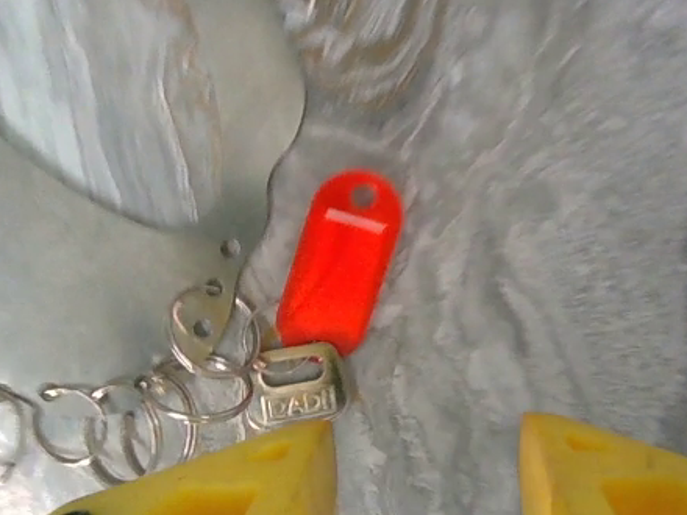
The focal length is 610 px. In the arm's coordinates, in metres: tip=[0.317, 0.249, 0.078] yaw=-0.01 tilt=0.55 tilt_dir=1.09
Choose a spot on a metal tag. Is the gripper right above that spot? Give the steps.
Metal tag: pixel (320, 398)
Spot straight below the gripper: (361, 367)
Gap right in the image ≈ -0.010 m
Gap up in the image ≈ -0.007 m
Image right, in the arm's axes = (cos(yaw), sin(yaw)) = (cos(-0.01), sin(-0.01)) = (1.000, -0.010)
Image up, in the arm's axes = (-sin(yaw), cos(yaw)) = (0.010, 1.000)
Move = gap right × image right + gap up × image up = -0.010 × (1.000, -0.010) + (-0.007) × (0.010, 1.000) = (-0.010, -0.007) m
Target = tip + move = (0.317, 0.249) + (-0.010, -0.007) = (0.307, 0.242) m
Distance to move = √((-0.010)² + (-0.007)²) = 0.012 m
Lined up (within 0.02 m)? 0.012 < 0.02, so yes
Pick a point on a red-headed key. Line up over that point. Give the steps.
Red-headed key: pixel (352, 227)
Spot straight below the gripper: (361, 367)
Gap right in the image ≈ -0.002 m
Gap up in the image ≈ 0.035 m
Image right, in the arm's axes = (cos(yaw), sin(yaw)) = (cos(-0.01), sin(-0.01)) = (1.000, -0.010)
Image up, in the arm's axes = (-sin(yaw), cos(yaw)) = (0.010, 1.000)
Move = gap right × image right + gap up × image up = -0.002 × (1.000, -0.010) + 0.035 × (0.010, 1.000) = (-0.002, 0.035) m
Target = tip + move = (0.317, 0.249) + (-0.002, 0.035) = (0.315, 0.284) m
Distance to move = √((-0.002)² + 0.035²) = 0.035 m
Lined up before the move (within 0.02 m)? 0.035 ≥ 0.02, so no
